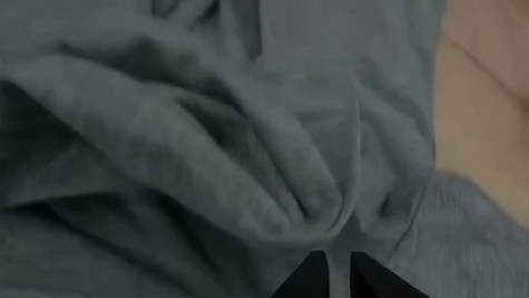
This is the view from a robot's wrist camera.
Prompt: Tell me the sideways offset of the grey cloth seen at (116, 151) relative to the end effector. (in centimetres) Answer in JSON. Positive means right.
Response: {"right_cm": -8.6}

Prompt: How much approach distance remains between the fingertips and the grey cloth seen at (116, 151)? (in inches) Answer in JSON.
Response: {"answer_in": 1.8}

